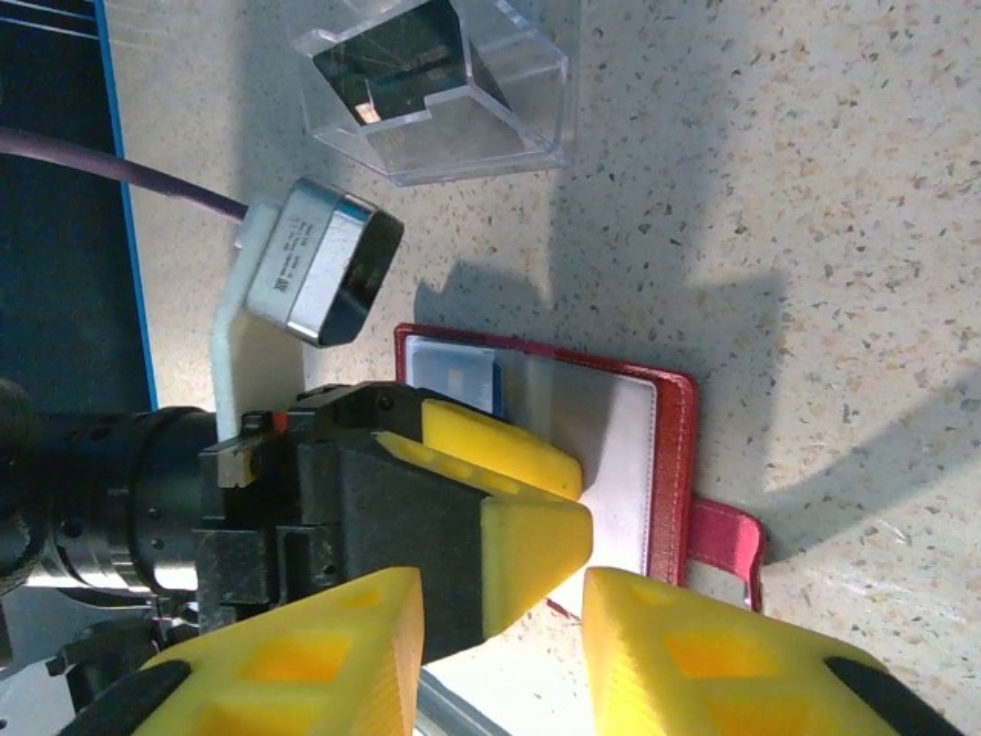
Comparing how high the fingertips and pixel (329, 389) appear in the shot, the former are lower.
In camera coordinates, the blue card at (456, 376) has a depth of 251 mm.
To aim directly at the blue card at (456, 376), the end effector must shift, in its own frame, down.
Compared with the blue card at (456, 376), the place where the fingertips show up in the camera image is lower.
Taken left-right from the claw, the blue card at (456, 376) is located 17 mm to the left.
